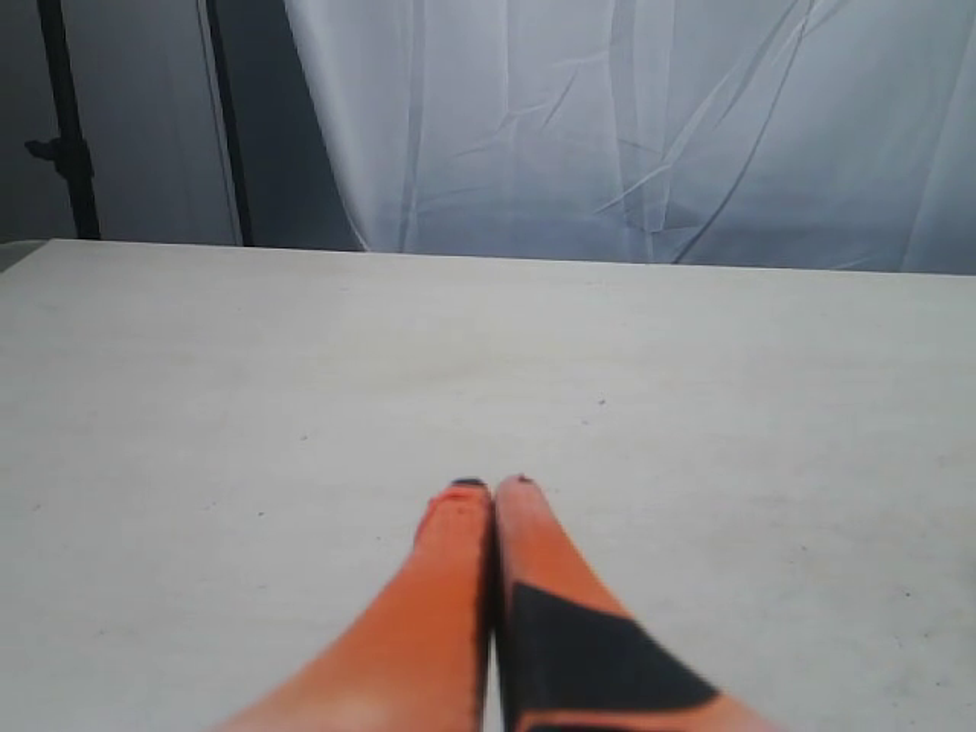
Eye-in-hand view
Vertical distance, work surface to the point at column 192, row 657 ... 0.0 in
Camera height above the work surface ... 10.5 in
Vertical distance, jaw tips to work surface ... 7.2 in
